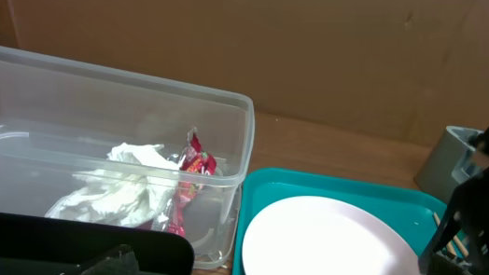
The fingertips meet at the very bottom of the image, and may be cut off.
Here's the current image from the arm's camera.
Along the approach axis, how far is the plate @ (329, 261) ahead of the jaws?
16.1 cm.

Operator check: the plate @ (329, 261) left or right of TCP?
Right.

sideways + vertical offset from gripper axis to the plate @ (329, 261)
Right by 4.8 cm / down by 16.3 cm.

